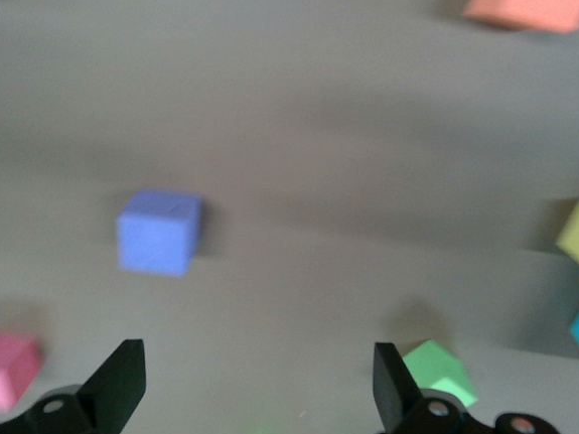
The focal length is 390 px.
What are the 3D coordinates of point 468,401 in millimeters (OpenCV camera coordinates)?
(212, 218, 462)

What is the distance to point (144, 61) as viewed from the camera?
1.146ft

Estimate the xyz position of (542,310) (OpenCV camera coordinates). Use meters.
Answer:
(0.310, 0.115, 0.477)

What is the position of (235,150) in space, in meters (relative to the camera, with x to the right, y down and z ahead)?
(-0.054, -0.066, 0.387)

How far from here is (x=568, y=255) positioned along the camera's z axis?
0.44 meters

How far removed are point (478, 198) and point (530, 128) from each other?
0.08 meters

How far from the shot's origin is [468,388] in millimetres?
469

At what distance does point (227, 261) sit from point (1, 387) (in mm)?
309

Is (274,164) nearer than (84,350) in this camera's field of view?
Yes

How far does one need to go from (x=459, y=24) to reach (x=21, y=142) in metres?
0.43

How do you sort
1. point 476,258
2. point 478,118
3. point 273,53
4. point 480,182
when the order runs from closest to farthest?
point 273,53 → point 478,118 → point 480,182 → point 476,258

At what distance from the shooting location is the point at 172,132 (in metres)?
0.38

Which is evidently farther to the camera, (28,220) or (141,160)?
(28,220)

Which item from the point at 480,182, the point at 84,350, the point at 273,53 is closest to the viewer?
the point at 273,53

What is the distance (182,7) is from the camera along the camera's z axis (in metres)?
0.33

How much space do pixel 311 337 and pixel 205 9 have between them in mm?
386

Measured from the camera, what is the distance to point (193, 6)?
329 mm

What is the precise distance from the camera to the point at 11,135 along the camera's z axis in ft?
1.25

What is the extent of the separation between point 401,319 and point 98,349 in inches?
15.44

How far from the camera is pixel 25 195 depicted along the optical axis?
41.0cm

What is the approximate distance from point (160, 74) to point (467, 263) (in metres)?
0.38

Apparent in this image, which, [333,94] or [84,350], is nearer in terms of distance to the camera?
[333,94]

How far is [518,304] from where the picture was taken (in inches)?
18.61
